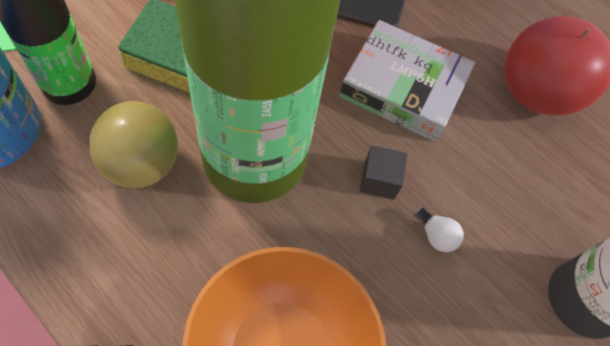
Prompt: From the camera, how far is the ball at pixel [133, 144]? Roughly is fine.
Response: approximately 401 mm

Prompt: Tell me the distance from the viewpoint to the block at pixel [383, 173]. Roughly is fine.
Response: approximately 447 mm

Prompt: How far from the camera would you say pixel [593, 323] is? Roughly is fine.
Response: approximately 412 mm

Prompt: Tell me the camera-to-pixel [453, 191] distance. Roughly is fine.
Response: approximately 479 mm

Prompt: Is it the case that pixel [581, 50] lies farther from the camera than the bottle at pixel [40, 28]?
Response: yes

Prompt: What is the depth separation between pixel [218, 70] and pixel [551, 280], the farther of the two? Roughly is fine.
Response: approximately 152 mm

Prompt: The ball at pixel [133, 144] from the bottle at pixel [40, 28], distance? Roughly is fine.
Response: approximately 105 mm

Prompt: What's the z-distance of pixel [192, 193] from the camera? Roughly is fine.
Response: approximately 457 mm

